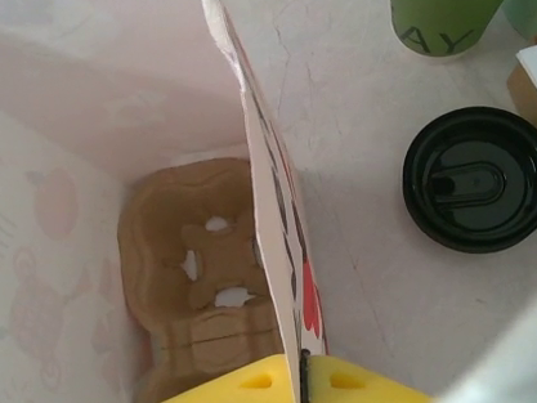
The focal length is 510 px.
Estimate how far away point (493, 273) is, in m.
0.324
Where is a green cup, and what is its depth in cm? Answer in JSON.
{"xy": [443, 10], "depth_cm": 30.0}
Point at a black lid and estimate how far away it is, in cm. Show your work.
Position in the image: (479, 178)
Opposite edges: (480, 107), (480, 251)
Size in the image = 251 − 107 = 144 px
Physical size ≈ 9.1 cm
Distance = focal length × physical size ÷ size in the image = 510 × 9.1 ÷ 144 = 32.2 cm
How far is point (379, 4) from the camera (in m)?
0.388
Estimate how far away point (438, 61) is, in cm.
36.9
